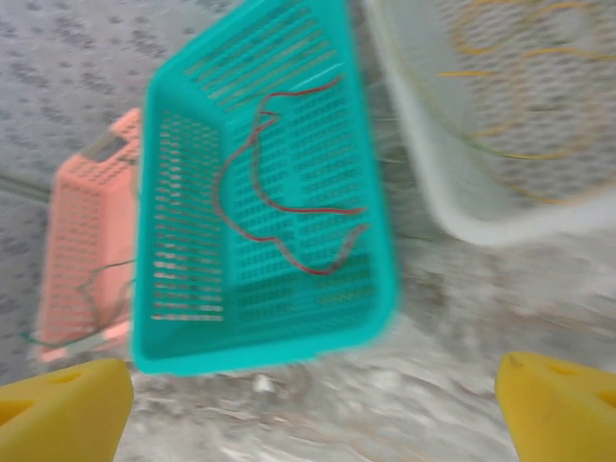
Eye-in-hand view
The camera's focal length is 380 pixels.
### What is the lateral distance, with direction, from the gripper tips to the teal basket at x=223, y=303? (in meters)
left: 0.097 metres

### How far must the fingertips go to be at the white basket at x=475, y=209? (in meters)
0.190 metres

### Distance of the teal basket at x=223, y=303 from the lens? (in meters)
0.424 metres

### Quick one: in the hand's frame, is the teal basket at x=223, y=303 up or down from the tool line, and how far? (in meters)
down: 0.183 metres

